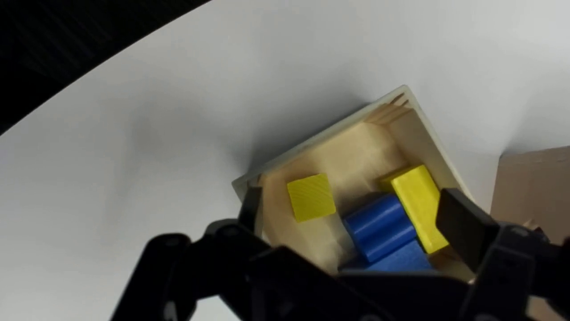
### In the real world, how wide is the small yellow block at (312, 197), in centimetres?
3.1 centimetres.

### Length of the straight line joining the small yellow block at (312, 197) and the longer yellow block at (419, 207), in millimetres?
77 millimetres.

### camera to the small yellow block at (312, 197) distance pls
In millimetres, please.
239 millimetres.

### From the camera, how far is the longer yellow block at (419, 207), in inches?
9.3 inches.

